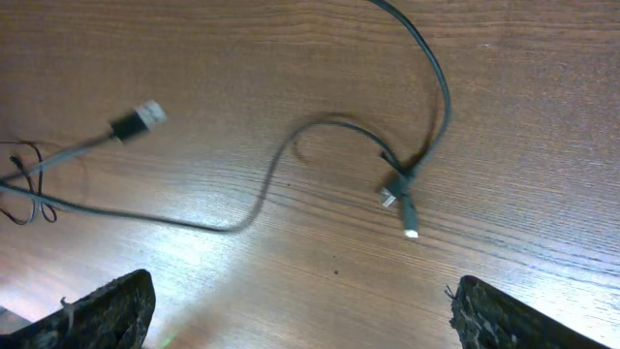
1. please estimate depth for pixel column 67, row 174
The camera is 470 millimeters from pixel column 67, row 174.
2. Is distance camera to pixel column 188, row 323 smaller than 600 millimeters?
Yes.
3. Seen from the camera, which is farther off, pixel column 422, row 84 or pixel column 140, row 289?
Pixel column 422, row 84 is deeper.
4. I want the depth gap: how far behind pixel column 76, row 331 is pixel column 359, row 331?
It's 275 millimeters farther away.
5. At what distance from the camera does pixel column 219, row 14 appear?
310 millimeters, roughly.
